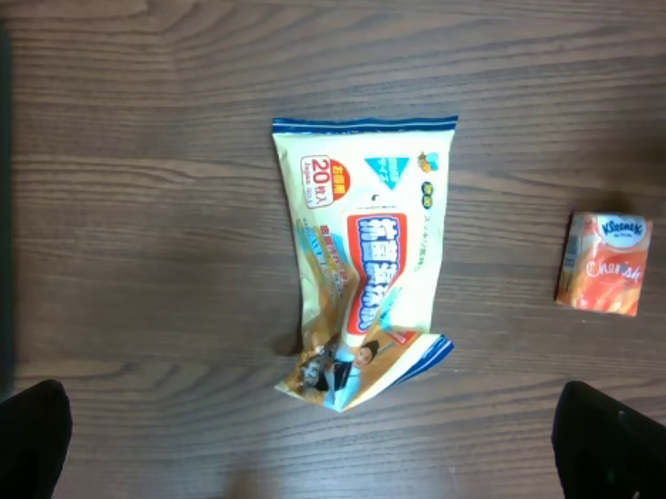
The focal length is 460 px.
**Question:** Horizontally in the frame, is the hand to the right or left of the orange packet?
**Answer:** left

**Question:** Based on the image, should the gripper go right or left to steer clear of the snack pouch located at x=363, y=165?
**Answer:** left

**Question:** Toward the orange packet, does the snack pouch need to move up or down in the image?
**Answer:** down

